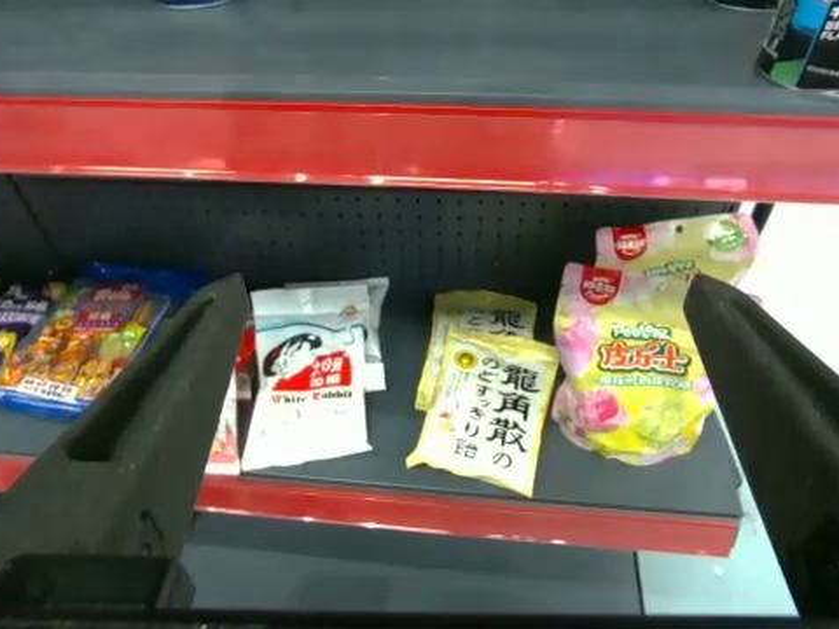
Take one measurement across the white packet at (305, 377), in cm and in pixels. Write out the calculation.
Real size ≈ 11.6 cm
Endpoints: (260, 378), (363, 377)
Size in the image = √((363 − 260)² + (378 − 377)²) = 103 px
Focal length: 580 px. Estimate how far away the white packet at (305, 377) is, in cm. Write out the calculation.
Depth = focal length × real size / size in the image = 580 × 11.6 / 103 = 65.3 cm
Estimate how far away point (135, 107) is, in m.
0.296
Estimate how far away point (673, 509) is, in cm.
57.8
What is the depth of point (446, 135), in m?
0.282
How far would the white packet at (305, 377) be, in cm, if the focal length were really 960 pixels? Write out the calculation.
Depth = focal length × real size / size in the image = 960 × 11.6 / 103 = 108.1 cm
